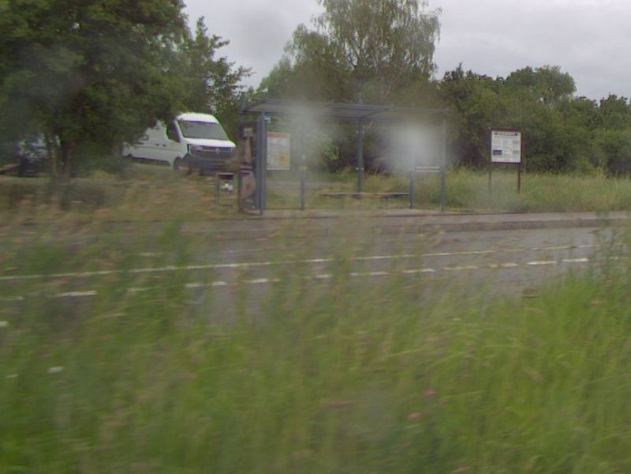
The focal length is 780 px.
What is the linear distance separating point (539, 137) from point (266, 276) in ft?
116

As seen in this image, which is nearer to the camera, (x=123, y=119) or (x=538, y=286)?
(x=538, y=286)

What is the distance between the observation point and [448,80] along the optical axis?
38251mm

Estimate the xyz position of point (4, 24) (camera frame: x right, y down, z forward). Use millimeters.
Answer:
(-5346, -3581, 14093)

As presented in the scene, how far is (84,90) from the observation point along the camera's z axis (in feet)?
53.9

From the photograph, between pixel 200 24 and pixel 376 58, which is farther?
pixel 376 58

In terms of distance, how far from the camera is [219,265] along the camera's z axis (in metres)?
3.82

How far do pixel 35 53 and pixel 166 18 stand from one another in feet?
8.93

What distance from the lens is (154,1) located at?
16.4 meters

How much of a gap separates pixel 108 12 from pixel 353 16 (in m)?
26.4

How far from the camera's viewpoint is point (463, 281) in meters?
3.92

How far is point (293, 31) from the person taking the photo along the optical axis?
41371 mm

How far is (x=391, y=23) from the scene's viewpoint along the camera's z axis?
3972 centimetres

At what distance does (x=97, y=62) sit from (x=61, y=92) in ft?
3.05

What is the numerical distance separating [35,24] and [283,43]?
27316 millimetres

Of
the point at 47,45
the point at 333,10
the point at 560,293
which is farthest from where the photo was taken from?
the point at 333,10

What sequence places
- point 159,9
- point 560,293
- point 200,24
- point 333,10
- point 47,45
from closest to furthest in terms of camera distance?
1. point 560,293
2. point 47,45
3. point 159,9
4. point 200,24
5. point 333,10

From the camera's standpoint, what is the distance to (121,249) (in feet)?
12.0

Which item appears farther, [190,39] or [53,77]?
[190,39]

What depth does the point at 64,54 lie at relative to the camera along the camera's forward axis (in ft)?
48.1

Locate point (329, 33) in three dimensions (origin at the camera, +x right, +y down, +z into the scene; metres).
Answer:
(0.83, -11.41, 44.90)

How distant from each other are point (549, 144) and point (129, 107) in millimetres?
26995

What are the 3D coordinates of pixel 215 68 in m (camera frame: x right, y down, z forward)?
(-4.48, -7.41, 35.90)
